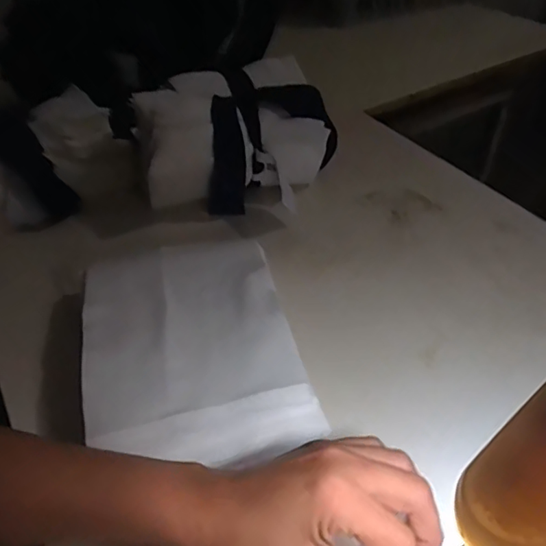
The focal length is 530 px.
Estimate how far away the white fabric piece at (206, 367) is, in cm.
41.0
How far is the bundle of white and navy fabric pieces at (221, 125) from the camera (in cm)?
56.9
